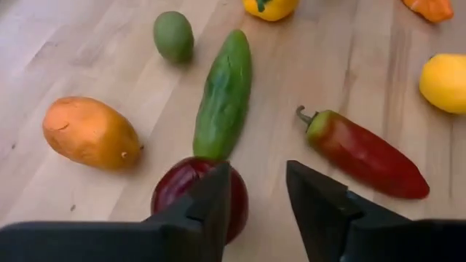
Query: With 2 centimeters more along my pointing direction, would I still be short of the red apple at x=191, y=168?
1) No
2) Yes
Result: 2
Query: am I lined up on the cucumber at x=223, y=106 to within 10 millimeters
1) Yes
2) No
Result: 2
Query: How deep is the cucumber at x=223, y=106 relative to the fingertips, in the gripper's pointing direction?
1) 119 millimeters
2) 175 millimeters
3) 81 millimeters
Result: 1
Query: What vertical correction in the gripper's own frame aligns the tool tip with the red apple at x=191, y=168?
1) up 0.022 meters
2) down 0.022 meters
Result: 2
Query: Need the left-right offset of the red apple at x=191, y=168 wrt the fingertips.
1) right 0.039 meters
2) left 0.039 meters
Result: 2
